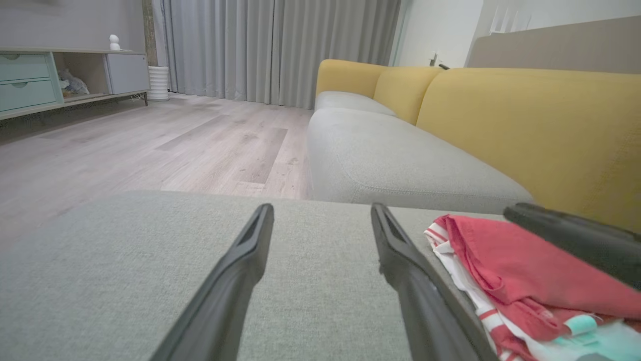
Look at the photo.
What's the 3D distance the spot at (89, 50) to the spot at (550, 12)?
around 2.96 metres
how far apart the spot at (262, 117) and the spot at (373, 328)
around 2.69 metres
How far is the spot at (447, 86) to the spot at (474, 37)?
around 0.64 metres
distance camera the spot at (447, 86)
around 1.25 metres
